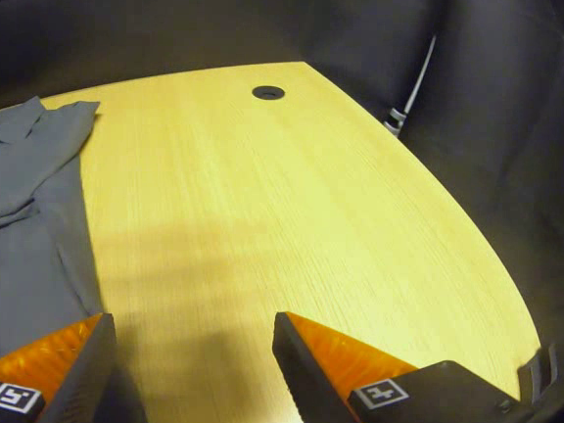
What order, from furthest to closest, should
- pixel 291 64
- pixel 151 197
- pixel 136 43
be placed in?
pixel 291 64 → pixel 136 43 → pixel 151 197

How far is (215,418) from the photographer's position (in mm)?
163

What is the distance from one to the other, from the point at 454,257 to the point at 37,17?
2.100ft

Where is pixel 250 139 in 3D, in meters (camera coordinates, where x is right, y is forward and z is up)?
(-0.038, 0.387, 0.103)

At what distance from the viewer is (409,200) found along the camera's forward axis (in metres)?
0.336

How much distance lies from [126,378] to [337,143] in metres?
0.369

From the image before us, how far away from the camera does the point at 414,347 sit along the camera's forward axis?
0.712 feet

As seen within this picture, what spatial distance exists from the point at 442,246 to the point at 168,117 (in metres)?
0.399

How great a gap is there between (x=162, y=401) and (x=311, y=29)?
2.164 ft

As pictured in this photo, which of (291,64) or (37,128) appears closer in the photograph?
(37,128)

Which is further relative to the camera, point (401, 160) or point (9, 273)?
point (401, 160)

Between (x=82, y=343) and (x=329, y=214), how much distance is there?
0.250 meters

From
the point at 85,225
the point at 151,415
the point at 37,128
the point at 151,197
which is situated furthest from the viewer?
the point at 37,128

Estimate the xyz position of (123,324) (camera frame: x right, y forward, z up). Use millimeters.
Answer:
(-111, 200, -100)

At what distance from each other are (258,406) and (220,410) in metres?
0.025

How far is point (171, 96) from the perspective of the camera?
456 mm

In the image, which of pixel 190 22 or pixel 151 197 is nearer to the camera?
pixel 151 197

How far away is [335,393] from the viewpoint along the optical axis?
8.5 cm

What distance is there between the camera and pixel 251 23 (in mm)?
461

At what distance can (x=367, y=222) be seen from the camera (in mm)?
306

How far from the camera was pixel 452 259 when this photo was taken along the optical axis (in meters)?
0.283

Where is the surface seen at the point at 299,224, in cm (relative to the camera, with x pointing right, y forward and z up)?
(1.6, 29.5, -1.4)

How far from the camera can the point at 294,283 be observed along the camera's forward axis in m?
0.250
